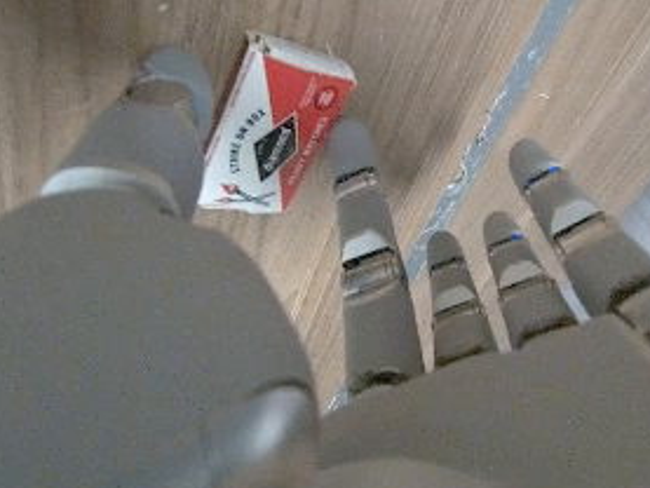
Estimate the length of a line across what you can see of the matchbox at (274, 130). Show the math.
Real size ≈ 5.5 cm
Opposite edges: (245, 212), (304, 48)
Size in pixels = √((304 − 245)² + (212 − 48)²) = 174 px
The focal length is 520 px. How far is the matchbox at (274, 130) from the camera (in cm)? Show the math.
Distance = focal length × real size ÷ size in pixels = 520 × 5.5 ÷ 174 = 16.4 cm
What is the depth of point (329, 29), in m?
0.16
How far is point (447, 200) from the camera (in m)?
0.28
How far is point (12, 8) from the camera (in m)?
0.11
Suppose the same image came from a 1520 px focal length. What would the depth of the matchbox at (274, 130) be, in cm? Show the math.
Distance = focal length × real size ÷ size in pixels = 1520 × 5.5 ÷ 174 = 48.0 cm
